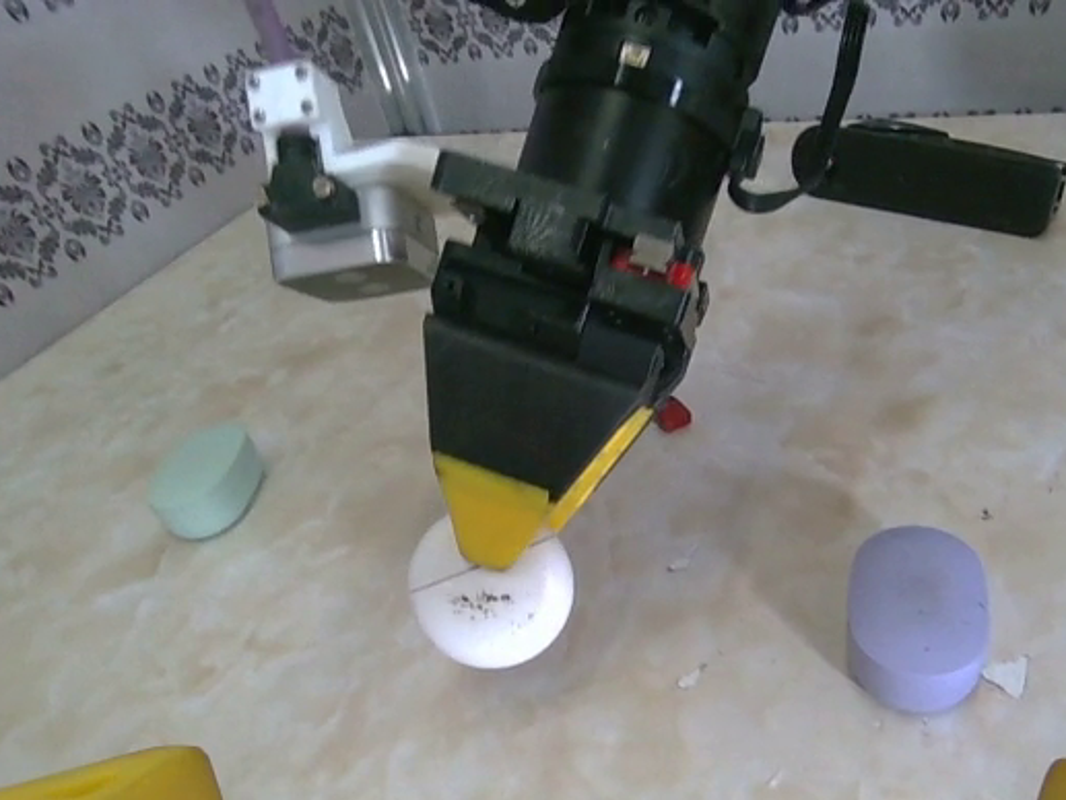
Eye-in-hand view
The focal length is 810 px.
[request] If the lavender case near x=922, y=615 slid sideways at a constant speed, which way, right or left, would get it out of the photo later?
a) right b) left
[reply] b) left
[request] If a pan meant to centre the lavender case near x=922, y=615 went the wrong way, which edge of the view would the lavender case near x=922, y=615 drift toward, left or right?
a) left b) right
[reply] b) right
